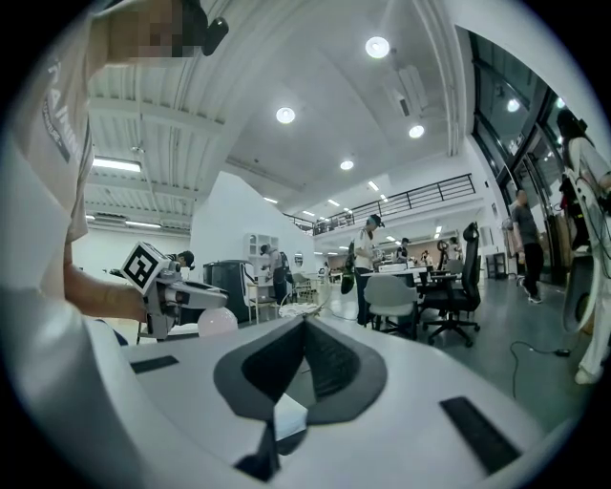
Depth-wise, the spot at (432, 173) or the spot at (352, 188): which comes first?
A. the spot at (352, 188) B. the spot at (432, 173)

B. the spot at (432, 173)

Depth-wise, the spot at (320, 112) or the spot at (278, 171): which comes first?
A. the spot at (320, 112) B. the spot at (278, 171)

A. the spot at (320, 112)

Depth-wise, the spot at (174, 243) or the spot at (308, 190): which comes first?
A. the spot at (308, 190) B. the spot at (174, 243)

B. the spot at (174, 243)

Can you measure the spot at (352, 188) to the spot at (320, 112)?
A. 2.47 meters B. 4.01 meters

B. 4.01 meters

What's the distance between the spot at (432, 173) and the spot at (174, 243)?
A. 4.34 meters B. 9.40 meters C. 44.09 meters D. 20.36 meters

B. 9.40 meters

